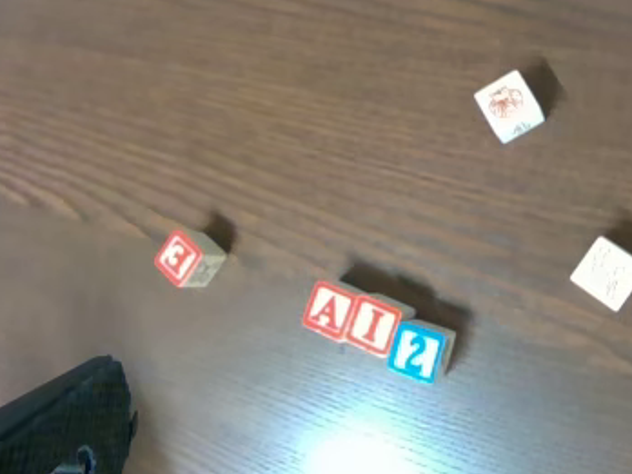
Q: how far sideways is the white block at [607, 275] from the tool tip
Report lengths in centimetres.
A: right by 10.8 cm
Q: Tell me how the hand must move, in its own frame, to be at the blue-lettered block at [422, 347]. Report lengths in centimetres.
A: right by 0.8 cm / down by 15.9 cm / forward by 20.2 cm
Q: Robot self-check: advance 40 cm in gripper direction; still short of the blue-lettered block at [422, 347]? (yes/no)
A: no
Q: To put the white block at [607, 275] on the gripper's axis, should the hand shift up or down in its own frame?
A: down
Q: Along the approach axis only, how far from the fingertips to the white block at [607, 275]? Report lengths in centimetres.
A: 19.9 cm
